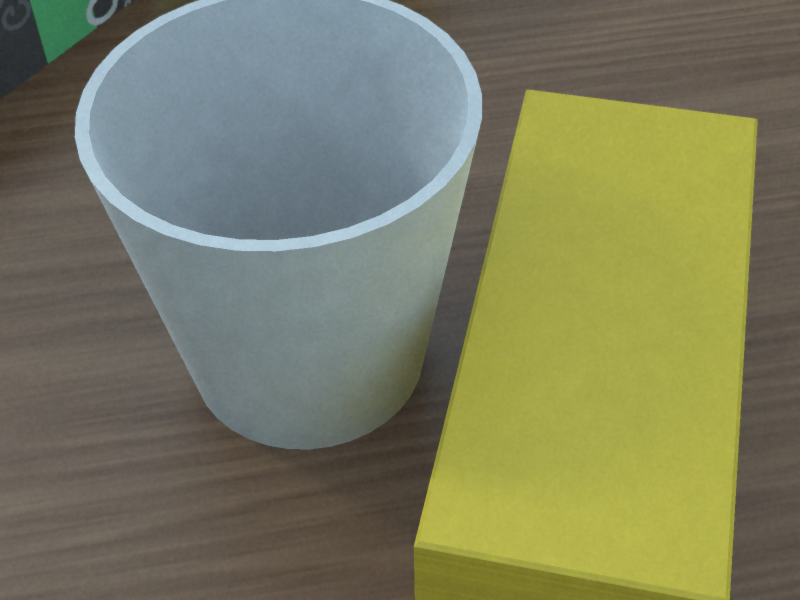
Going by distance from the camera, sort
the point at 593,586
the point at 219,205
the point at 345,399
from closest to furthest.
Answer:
the point at 593,586 → the point at 345,399 → the point at 219,205

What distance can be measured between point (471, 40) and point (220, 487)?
18.8cm

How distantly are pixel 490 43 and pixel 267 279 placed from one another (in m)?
0.198

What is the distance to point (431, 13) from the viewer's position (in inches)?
17.05

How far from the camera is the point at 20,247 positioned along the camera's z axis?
363 millimetres

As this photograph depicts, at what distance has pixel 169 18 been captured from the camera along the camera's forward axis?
0.291 metres

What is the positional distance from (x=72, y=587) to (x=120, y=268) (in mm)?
100

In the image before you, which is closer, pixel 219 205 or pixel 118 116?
pixel 118 116

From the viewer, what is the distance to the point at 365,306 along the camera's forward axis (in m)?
0.267

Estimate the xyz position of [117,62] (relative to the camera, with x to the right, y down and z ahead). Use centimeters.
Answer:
(-6.3, -5.3, 28.1)

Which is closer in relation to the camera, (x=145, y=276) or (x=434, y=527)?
(x=434, y=527)

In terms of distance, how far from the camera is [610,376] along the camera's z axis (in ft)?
0.889

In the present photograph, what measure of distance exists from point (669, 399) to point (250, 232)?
0.126 meters

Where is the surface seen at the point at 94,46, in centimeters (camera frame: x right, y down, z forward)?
(-10.3, -8.6, 42.5)

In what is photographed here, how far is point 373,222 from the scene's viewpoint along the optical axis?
246mm

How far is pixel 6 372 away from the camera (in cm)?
33.3

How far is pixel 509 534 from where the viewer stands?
246 millimetres

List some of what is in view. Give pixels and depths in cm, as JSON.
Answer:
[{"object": "cup", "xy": [288, 165], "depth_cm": 32.8}]
